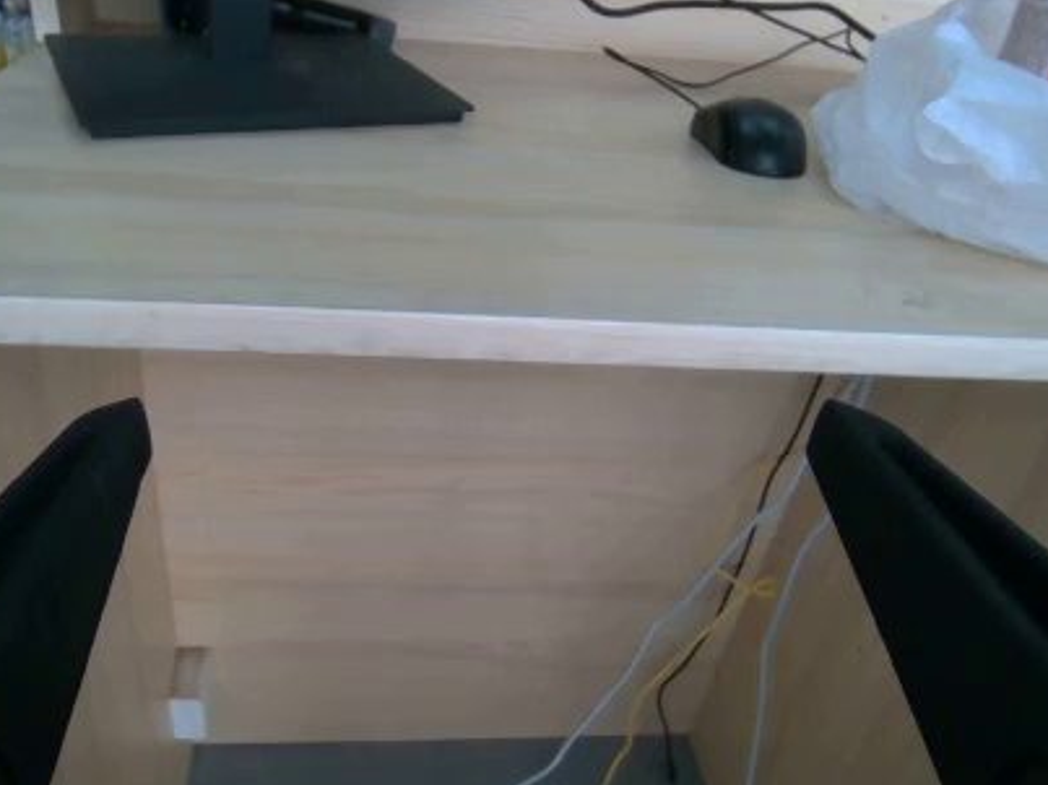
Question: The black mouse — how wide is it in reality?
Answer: 62 millimetres.

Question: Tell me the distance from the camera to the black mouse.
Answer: 489 millimetres.

